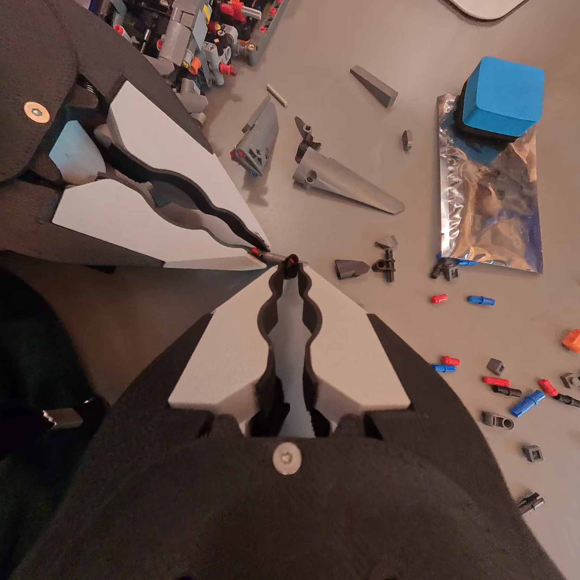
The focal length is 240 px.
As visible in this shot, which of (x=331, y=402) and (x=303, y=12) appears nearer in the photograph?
(x=331, y=402)

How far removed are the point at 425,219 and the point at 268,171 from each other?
12.8 centimetres

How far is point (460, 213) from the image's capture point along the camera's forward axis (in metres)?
0.181

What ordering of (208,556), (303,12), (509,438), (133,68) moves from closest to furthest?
(208,556) → (133,68) → (509,438) → (303,12)

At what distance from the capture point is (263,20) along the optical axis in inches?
8.61

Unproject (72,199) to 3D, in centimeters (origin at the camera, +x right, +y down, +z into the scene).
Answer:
(-8.2, -3.4, 9.2)

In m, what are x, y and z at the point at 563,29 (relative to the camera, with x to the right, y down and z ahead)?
(0.259, -0.247, 0.230)

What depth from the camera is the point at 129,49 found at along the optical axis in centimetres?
9.6

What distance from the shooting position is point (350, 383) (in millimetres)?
69

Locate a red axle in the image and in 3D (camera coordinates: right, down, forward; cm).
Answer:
(256, 251), at (-2.1, -2.4, 15.2)

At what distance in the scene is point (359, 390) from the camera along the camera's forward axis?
0.220 ft

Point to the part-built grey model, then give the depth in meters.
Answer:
[201, 40], 0.172 meters

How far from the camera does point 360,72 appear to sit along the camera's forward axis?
20.8 centimetres

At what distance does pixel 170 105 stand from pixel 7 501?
0.178m

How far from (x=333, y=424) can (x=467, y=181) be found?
0.682ft

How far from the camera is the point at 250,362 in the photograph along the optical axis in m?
0.074

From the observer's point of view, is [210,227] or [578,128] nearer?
[210,227]

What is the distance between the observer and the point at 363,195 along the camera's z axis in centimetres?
18.4

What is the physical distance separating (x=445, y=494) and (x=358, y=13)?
348 mm
